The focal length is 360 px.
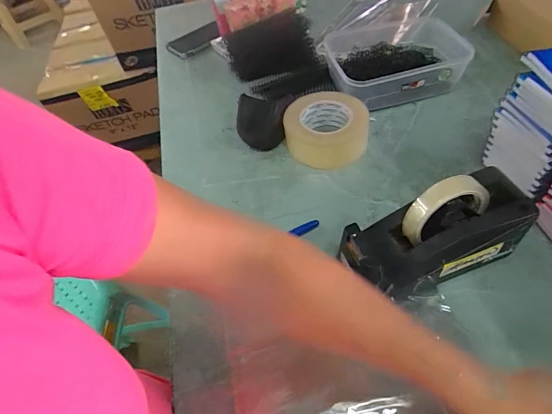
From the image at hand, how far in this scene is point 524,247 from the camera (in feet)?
1.400

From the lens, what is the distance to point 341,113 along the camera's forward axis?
581mm

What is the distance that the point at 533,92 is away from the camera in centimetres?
40.6

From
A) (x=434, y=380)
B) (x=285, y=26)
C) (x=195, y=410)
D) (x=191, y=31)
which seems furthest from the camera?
(x=191, y=31)

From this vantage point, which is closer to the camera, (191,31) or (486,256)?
(486,256)

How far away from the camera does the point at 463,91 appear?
0.643 m

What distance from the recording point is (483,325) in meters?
0.388

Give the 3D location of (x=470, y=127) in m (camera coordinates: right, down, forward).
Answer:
(0.325, -0.133, 0.578)

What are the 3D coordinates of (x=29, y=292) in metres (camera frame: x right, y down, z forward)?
(-0.110, 0.038, 0.168)

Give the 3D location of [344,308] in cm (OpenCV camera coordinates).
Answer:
(5.0, 7.3, 25.5)

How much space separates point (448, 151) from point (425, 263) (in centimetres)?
25.7

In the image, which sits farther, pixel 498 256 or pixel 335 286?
pixel 498 256

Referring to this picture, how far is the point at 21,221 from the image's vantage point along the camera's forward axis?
0.163m

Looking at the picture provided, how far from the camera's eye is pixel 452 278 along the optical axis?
0.415m

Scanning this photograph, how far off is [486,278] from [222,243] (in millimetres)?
339

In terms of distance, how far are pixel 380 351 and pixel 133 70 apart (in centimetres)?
159.0

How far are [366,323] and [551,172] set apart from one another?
1.115 feet

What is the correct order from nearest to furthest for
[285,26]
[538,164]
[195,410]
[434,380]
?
[434,380], [195,410], [538,164], [285,26]

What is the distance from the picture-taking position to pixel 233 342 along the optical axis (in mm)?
402

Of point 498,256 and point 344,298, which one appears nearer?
point 344,298

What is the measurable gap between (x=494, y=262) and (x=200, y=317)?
1.188ft

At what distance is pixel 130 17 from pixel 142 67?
7.23 inches

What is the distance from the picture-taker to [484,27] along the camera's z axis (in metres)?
0.746
